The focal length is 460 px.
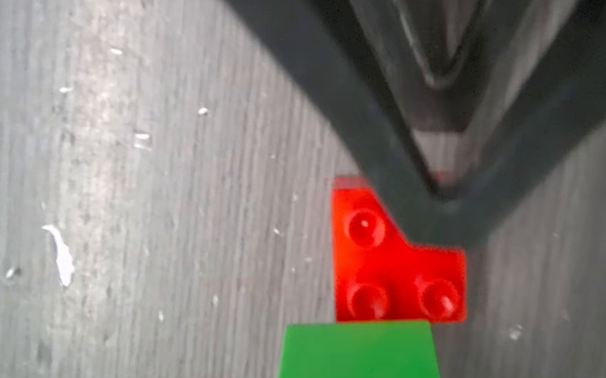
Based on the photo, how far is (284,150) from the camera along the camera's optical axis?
128mm

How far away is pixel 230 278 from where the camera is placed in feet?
0.443

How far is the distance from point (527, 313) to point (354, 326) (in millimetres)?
61

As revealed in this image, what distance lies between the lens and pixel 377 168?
0.253 ft

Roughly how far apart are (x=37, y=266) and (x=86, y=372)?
0.031 meters

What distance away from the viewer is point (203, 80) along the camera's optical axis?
0.416 ft

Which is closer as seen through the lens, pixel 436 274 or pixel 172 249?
pixel 436 274

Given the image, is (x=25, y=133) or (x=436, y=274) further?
(x=25, y=133)

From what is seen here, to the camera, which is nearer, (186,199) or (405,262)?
(405,262)

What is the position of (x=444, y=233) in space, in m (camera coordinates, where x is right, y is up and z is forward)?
(0.027, -0.008, 0.085)

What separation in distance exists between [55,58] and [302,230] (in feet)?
0.254

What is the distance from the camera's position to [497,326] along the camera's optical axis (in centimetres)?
12.9

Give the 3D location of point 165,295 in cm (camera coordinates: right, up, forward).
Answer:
(-3.7, -2.7, 13.8)

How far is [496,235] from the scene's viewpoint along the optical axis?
125 millimetres

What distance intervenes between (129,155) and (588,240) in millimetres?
129

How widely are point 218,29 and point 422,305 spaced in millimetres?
83

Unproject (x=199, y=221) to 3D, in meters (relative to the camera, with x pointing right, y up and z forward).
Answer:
(-0.027, -0.008, 0.133)

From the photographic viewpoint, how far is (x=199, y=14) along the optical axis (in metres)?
0.124

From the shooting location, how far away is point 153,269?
137 mm

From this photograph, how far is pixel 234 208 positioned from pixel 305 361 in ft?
0.162

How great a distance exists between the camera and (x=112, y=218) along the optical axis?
13.6 centimetres
